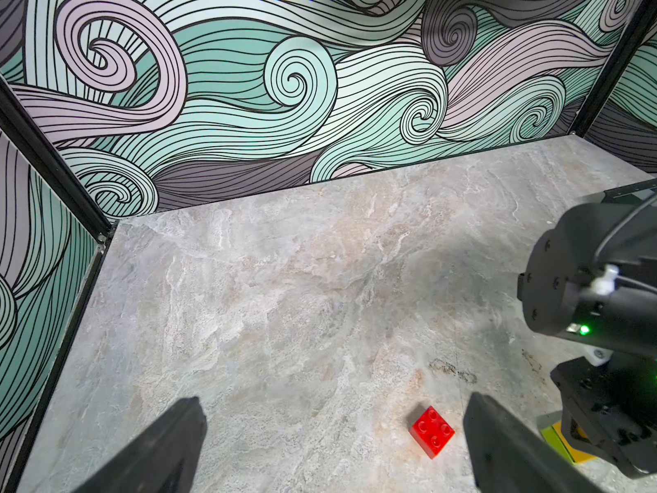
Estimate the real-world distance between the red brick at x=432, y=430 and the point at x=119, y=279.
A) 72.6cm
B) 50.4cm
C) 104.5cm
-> B) 50.4cm
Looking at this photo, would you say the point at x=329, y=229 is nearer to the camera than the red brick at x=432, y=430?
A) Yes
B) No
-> B) No
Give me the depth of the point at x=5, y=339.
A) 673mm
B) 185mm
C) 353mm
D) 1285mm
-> C) 353mm
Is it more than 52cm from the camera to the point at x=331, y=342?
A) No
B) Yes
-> A) No
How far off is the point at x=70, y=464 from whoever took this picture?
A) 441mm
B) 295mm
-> B) 295mm
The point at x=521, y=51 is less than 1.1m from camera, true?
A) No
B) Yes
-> B) Yes
